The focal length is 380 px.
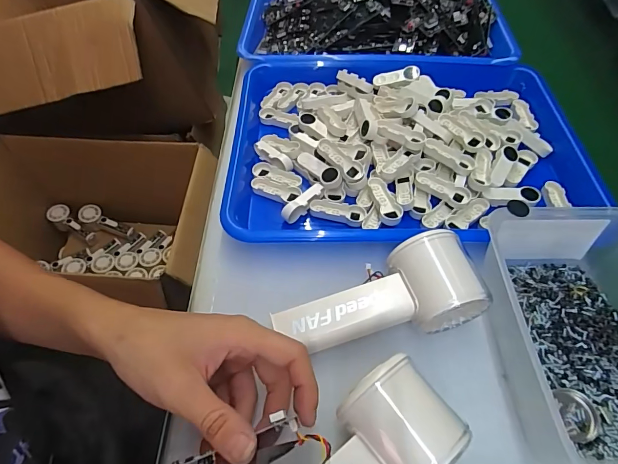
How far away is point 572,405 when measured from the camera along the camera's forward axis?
0.832 ft

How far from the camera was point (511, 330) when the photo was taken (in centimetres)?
28.5

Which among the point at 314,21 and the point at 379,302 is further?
the point at 314,21

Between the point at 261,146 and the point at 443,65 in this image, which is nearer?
the point at 261,146

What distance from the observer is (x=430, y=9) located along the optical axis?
0.457 m

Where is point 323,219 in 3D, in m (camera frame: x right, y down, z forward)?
(0.013, -0.012, 0.343)

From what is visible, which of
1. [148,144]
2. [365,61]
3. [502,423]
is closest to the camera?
[502,423]

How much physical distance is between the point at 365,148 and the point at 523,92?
22.4 centimetres

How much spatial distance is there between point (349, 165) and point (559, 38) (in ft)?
2.389

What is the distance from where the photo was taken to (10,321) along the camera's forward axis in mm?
262

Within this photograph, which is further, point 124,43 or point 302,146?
point 124,43

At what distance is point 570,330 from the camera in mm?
279

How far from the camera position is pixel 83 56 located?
0.767m

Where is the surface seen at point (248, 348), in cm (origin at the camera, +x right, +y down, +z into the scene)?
(-3.6, 6.9, 22.6)

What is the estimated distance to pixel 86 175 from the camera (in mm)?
1024

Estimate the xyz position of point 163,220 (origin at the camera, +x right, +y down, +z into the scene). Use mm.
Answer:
(-425, -35, 1113)

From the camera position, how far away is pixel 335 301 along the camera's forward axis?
10.60 inches

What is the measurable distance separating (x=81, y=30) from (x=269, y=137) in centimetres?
63.6

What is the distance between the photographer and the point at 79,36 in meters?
0.763

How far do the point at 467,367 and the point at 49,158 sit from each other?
1.057m

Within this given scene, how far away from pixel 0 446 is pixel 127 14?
0.768 m

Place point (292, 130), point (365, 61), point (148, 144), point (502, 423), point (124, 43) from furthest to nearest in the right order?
point (148, 144) → point (124, 43) → point (365, 61) → point (292, 130) → point (502, 423)

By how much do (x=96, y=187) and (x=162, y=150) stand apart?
0.284 m
